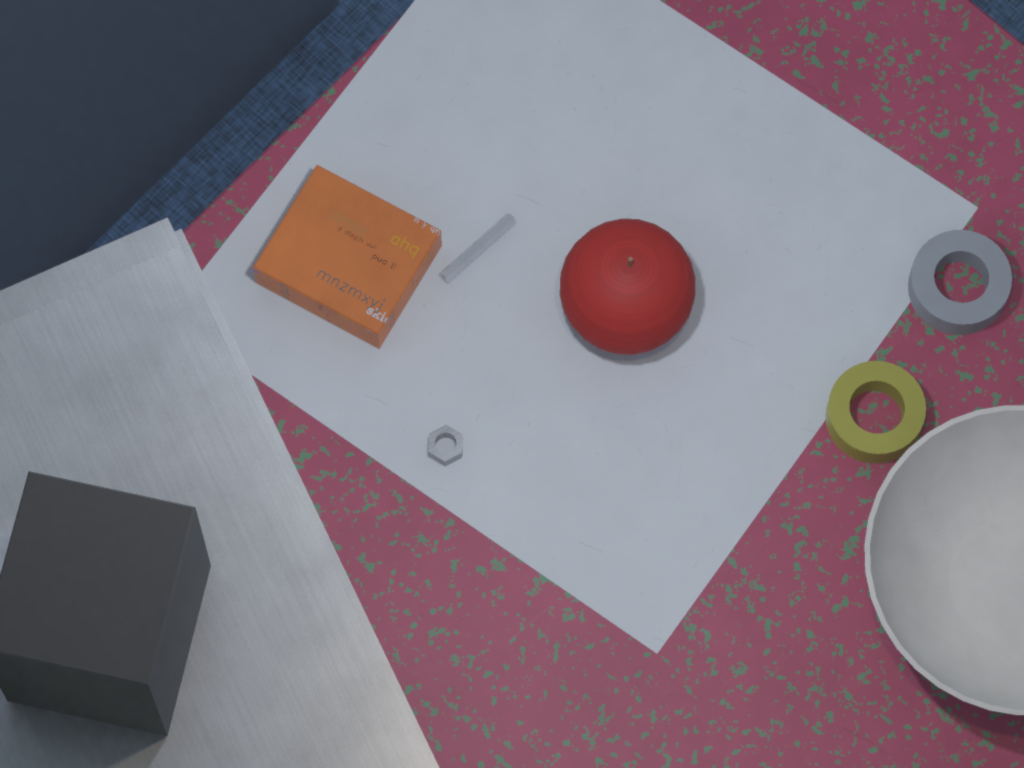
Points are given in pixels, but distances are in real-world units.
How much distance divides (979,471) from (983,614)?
0.08 m

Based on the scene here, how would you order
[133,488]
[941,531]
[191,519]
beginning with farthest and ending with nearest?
[941,531]
[133,488]
[191,519]

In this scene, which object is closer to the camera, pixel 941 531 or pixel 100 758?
pixel 100 758

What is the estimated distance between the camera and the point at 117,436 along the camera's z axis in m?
1.65

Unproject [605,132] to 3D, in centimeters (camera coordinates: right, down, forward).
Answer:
(5.5, -14.9, 220.4)

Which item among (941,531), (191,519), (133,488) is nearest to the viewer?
(191,519)

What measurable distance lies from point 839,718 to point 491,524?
0.23m

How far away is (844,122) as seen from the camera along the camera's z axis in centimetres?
220.7

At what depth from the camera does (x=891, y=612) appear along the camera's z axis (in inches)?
81.84

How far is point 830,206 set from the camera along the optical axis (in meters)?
2.19

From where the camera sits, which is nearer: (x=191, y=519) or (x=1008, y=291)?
(x=191, y=519)

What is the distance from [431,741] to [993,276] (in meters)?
0.42

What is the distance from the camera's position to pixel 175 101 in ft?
10.06

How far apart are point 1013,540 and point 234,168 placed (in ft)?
3.94

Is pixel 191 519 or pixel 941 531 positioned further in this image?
pixel 941 531

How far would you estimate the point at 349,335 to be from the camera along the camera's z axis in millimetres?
2163

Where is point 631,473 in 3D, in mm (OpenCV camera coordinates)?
(69, 51, 2138)

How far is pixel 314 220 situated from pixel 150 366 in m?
0.50

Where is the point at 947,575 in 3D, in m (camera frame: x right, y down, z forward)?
(0.248, 0.109, 2.117)

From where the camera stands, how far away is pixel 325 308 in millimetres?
2144

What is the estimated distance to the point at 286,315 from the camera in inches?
85.31

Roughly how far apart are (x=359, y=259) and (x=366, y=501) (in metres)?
0.14

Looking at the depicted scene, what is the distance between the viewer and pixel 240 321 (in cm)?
216.6
